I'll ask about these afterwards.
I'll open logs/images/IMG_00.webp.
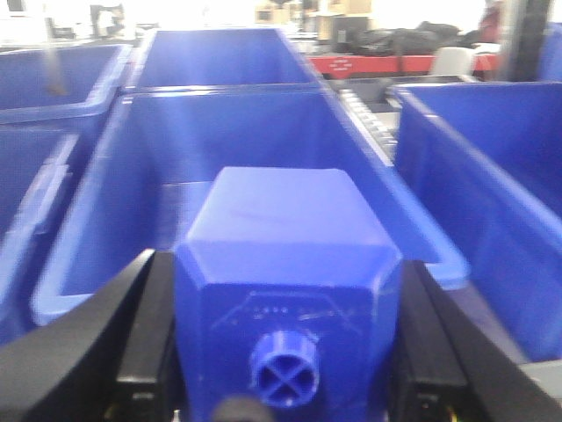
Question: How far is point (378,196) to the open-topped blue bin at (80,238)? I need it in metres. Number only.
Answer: 0.331

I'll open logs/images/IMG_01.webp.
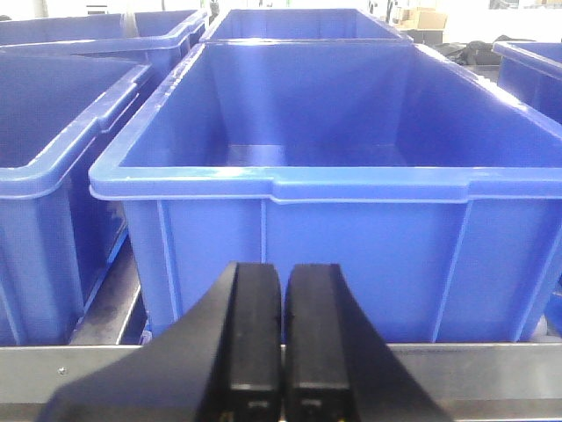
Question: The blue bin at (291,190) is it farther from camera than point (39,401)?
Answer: No

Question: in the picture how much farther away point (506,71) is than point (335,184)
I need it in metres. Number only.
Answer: 0.377

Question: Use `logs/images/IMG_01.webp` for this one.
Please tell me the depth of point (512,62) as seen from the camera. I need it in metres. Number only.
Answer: 0.631

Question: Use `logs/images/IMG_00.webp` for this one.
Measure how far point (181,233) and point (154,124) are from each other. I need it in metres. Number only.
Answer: 0.191

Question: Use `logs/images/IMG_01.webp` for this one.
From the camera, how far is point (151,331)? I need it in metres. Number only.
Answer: 0.355

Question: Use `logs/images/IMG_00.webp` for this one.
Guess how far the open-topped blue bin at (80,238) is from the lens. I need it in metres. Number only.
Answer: 0.398

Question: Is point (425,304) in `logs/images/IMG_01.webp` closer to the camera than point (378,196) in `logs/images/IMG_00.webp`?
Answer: Yes

